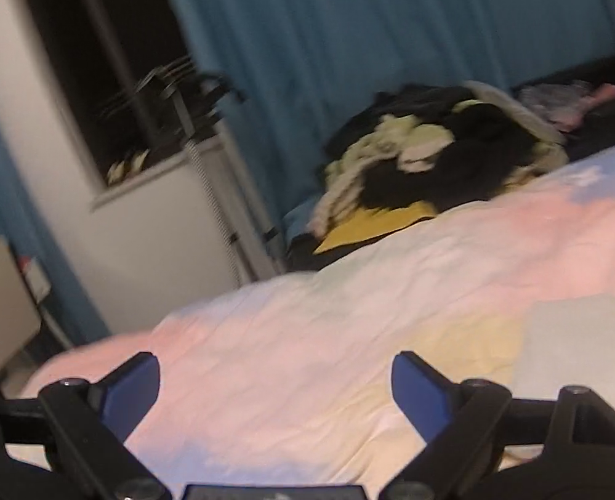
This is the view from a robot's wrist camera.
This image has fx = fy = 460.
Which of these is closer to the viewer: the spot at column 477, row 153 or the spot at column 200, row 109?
spot at column 477, row 153
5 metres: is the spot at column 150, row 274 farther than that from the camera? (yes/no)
no
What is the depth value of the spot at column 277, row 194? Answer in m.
1.64
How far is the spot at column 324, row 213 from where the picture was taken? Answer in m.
1.36
